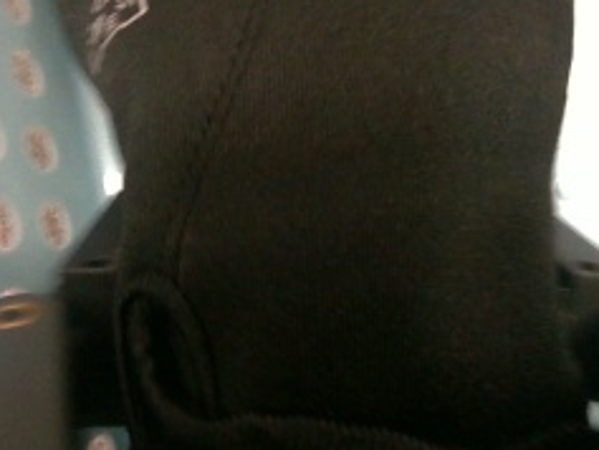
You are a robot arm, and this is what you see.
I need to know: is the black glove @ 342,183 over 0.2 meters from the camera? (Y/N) N
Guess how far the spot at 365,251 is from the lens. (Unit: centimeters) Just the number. 7.4
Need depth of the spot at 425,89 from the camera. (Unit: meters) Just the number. 0.074
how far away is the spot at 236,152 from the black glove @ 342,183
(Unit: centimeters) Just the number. 1.5
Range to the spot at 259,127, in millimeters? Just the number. 76
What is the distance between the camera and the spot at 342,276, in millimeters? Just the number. 75
